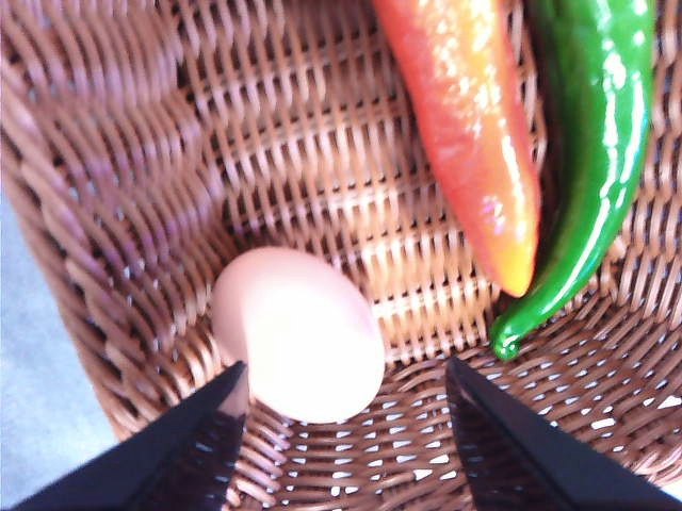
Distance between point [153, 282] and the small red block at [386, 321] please not in this picture
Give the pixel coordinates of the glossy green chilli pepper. [597, 160]
